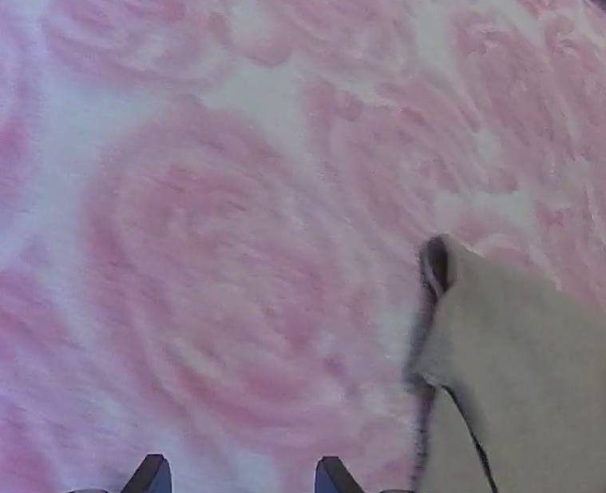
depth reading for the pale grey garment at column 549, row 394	27cm
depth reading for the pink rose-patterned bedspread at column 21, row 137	19cm
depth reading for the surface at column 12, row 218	17cm
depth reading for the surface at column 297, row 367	21cm
